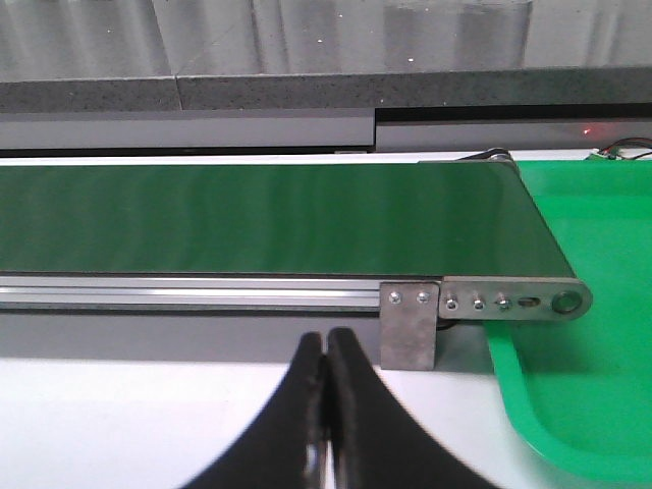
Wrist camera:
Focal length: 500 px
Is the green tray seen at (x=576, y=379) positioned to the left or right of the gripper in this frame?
right

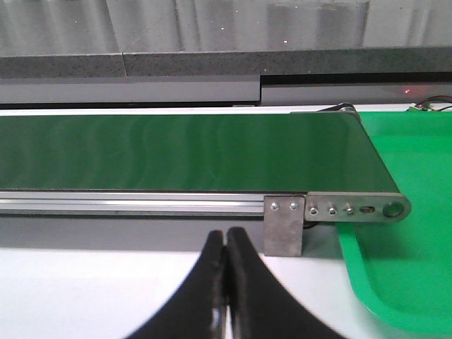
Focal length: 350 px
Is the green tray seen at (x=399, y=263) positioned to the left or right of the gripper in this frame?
right

